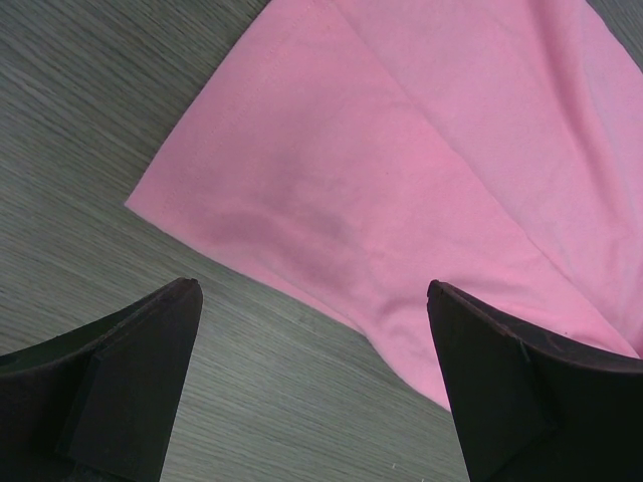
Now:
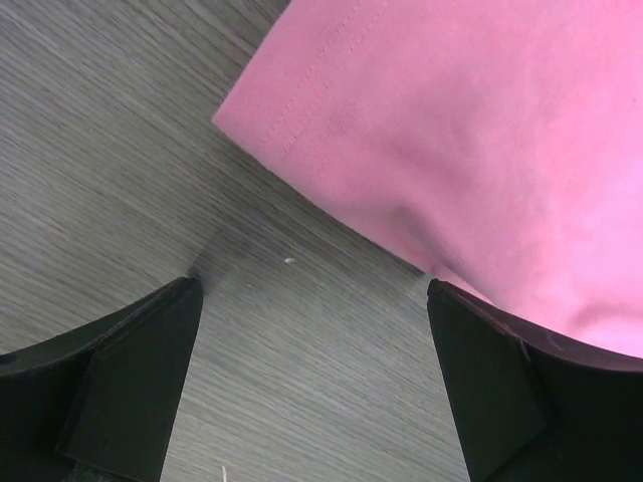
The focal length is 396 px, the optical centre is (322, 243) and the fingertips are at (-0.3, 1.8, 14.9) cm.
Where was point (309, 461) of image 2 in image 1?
[219, 461]
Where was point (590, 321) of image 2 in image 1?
[391, 310]
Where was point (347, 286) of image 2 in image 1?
[229, 309]
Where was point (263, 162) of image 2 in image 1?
[161, 228]
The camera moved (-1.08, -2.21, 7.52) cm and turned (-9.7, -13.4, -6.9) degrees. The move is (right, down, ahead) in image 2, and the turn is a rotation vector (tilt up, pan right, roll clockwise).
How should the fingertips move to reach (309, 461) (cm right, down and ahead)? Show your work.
Match in image 1: (219, 461)
Lens distortion: small
Without the rotation = (219, 461) rotated by (9.7, 13.4, 6.9) degrees = (299, 367)
Shift in y = 367 - 461 = -94 px
Pixels from centre = 367 - 243 = 124 px
Depth = (focal length * move down - pixels from centre * move ahead) / shift = (396 * (-2.21) - 124 * 7.52) / (-94) = (-875.16 - 932.48) / (-94) = -1807.64 / (-94) = 19.2 cm
Right of the camera ≈ -0.6 cm
Down from the camera ≈ 10.7 cm
From the fingertips = (right, down, depth) - fingertips = (-0.6, 10.7, 19.2) - (-0.3, 1.8, 14.9) = (-0.3, 8.9, 4.3) cm
If I closed now, would that point be between the fingertips? no
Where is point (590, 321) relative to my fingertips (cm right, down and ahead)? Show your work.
Match in image 1: (391, 310)
Lens distortion: small
Without the rotation = (391, 310) rotated by (9.7, 13.4, 6.9) degrees = (485, 258)
Shift in x = 485 - 590 = -105 px
Pixels from centre = 485 - 322 = 163 px
Depth = (focal length * move right - pixels from centre * move ahead) / shift = (396 * (-1.08) - 163 * 7.52) / (-105) = (-427.68 - 1225.76) / (-105) = -1653.44 / (-105) = 15.7 cm
Right of the camera = (x - centre x) * depth / focal length = (590 - 322) * 15.7 / 396 = 10.6 cm
Down from the camera = (y - centre y) * depth / focal length = (321 - 243) * 15.7 / 396 = 3.1 cm
From the fingertips = (right, down, depth) - fingertips = (10.6, 3.1, 15.7) - (-0.3, 1.8, 14.9) = (10.9, 1.3, 0.8) cm
If I closed now, would that point be between the fingertips? no
